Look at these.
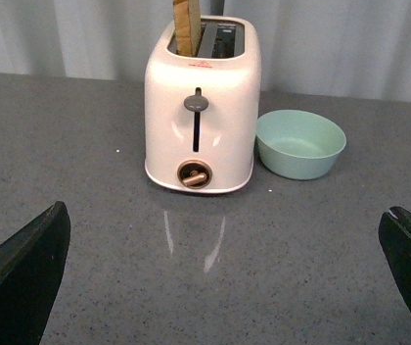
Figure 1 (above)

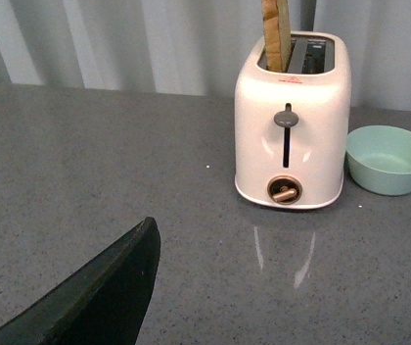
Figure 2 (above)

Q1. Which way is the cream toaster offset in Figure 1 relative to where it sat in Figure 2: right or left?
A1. left

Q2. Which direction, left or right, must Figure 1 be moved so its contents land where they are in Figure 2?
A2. right

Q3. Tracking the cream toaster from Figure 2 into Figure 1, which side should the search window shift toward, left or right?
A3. left

